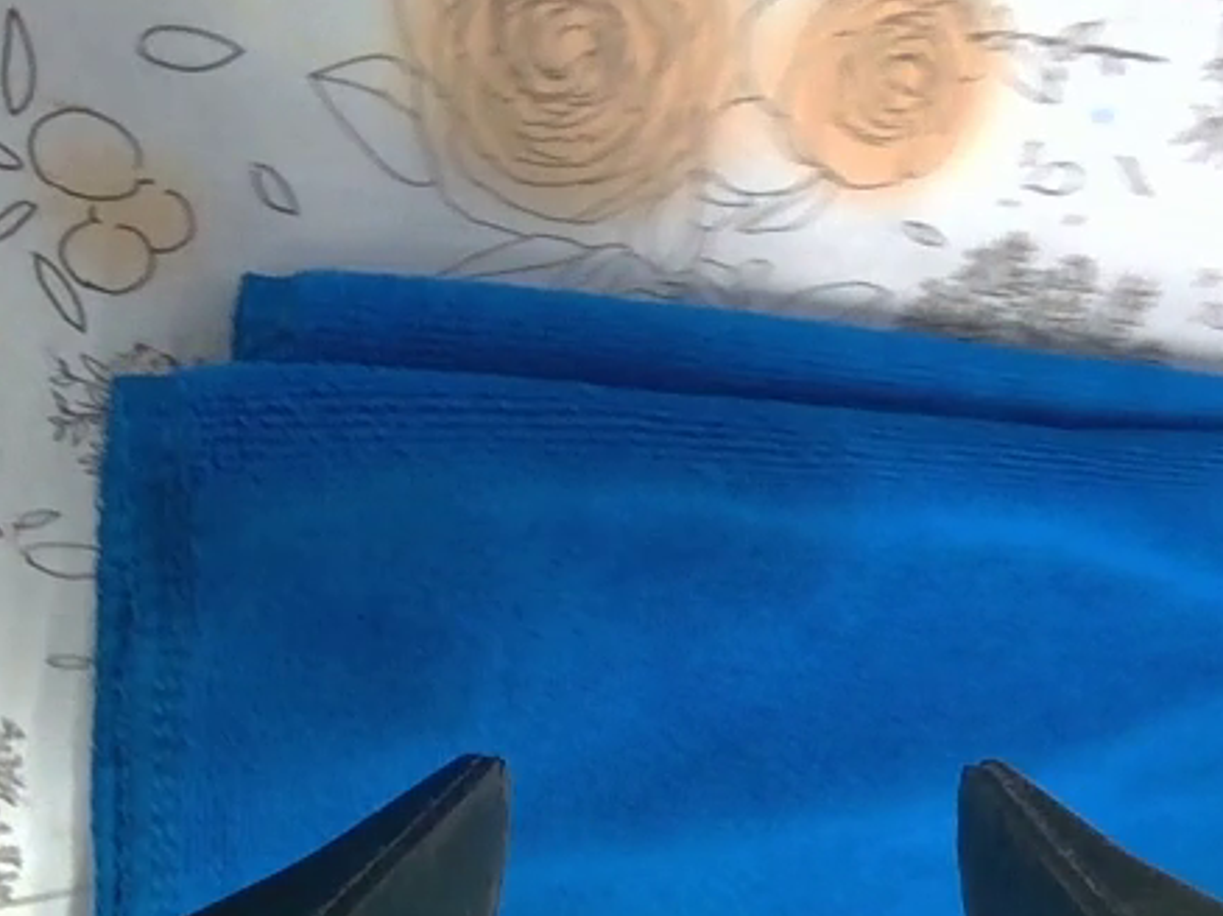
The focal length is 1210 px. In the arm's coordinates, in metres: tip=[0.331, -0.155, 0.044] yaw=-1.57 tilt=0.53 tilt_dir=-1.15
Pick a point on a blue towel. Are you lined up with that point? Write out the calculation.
Blue towel: at (732, 562)
Spot straight below the gripper: (616, 624)
Offset right in the picture ~ 0.018 m
Offset up in the picture ~ 0.006 m
Picture right, in the arm's axes = (cos(yaw), sin(yaw)) = (cos(-1.57), sin(-1.57)) = (0.001, -1.000)
Picture up, in the arm's axes = (-sin(yaw), cos(yaw)) = (1.000, 0.001)
Move = offset right * picture right + offset up * picture up = 0.018 * (0.001, -1.000) + 0.006 * (1.000, 0.001) = (0.006, -0.018) m
Target = tip + move = (0.331, -0.155) + (0.006, -0.018) = (0.337, -0.173) m
Length of the move = sqrt(0.006**2 + (-0.018)**2) = 0.019 m
Lined up (within 0.02 m)? 0.019 < 0.02, so yes
